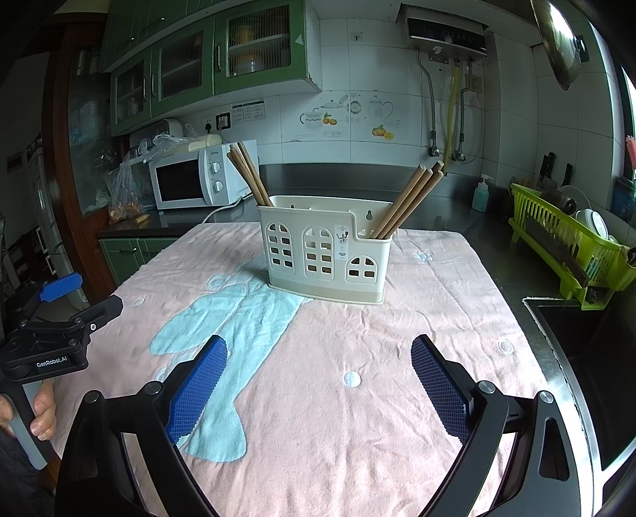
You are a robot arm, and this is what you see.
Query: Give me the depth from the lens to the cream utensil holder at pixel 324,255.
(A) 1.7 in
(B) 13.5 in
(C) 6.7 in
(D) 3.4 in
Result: B
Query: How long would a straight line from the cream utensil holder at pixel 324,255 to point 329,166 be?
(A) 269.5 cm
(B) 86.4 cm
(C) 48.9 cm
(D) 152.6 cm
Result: B
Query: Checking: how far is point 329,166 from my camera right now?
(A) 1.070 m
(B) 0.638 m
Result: A
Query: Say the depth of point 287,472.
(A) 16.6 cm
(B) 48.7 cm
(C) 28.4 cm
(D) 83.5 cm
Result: A
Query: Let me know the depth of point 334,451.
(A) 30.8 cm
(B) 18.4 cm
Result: B
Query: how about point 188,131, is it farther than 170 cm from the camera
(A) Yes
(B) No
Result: B
